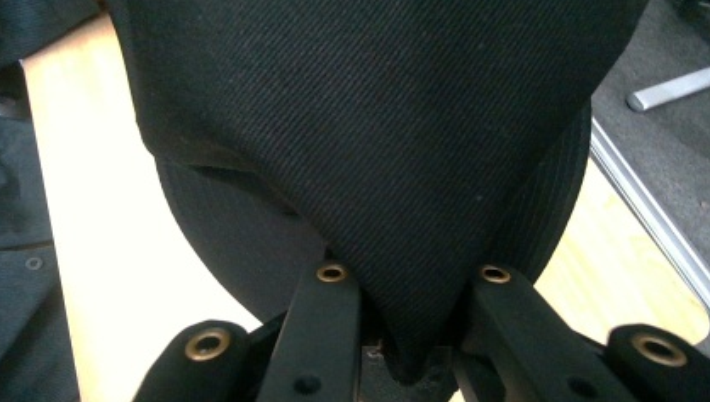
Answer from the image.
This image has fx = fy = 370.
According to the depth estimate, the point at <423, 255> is 77 millimeters from the camera.
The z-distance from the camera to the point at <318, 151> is 74 millimeters.
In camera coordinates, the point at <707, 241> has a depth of 1146 millimeters.
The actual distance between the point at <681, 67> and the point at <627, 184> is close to 637 millimeters.
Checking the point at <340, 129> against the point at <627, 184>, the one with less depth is the point at <340, 129>.
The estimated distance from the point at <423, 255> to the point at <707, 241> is 1526 millimeters.
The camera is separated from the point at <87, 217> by 394 millimeters.
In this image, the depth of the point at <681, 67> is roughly 1415 millimeters.
